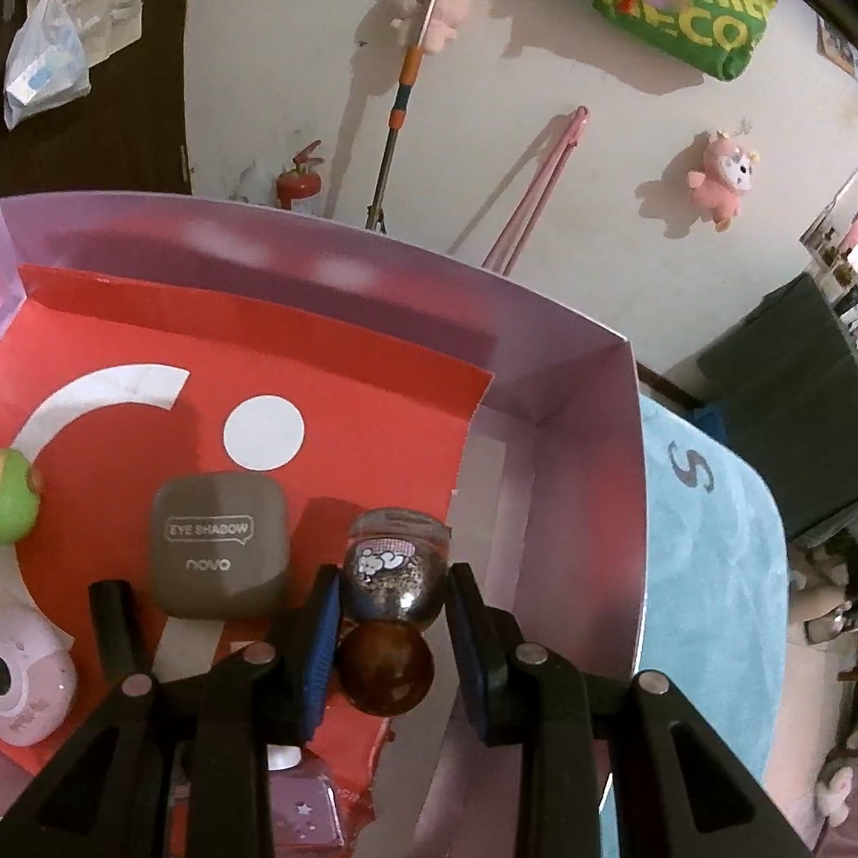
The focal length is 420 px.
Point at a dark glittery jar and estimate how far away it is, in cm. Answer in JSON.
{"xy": [397, 549], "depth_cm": 10.8}
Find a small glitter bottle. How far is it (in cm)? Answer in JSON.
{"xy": [298, 782], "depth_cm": 9.4}
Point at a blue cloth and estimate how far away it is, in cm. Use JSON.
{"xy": [717, 552], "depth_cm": 18.3}
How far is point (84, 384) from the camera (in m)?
0.148
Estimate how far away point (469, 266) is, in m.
0.122
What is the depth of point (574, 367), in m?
0.143
